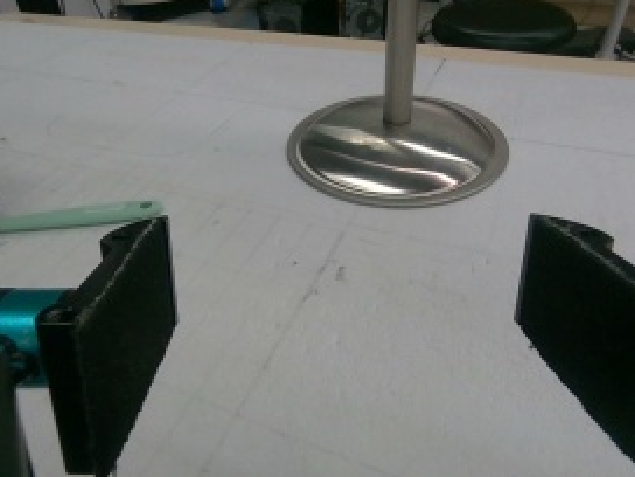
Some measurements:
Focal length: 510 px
the surface at [629, 314] or the surface at [337, 422] nearer to camera
Answer: the surface at [629, 314]
Which one is more in the foreground, the surface at [99, 113] or the surface at [603, 443]?
Answer: The surface at [603, 443], it seems.
Where along the depth axis is the surface at [426, 178], counting from the camera? A rough figure will do.
Answer: I'd say 31 centimeters.
Find the distance between the surface at [337, 422] and the surface at [603, 443]. A rough figure will do.
Answer: ~10 centimeters
What is the distance between the surface at [328, 106] and the surface at [384, 246], measured point to point? A rough figure will do.
Answer: The distance is about 17 centimeters.
Say whether the surface at [328, 106] is located less than 20 centimeters from the camera that shot this.
Answer: No
What's the depth to the surface at [384, 246]? A rough figure will do.
Answer: Roughly 27 centimeters from the viewpoint.
